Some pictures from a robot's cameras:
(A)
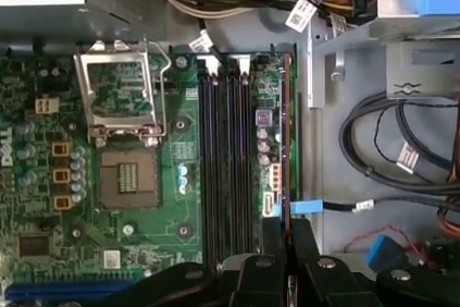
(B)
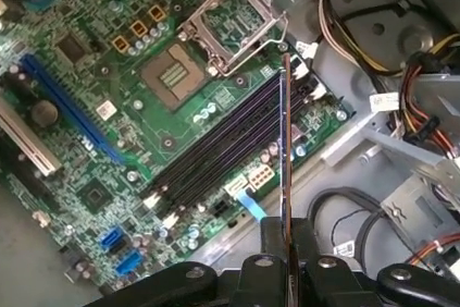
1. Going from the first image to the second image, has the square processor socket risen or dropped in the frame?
risen
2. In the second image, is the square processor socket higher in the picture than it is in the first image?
yes
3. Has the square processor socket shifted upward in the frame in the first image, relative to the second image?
no
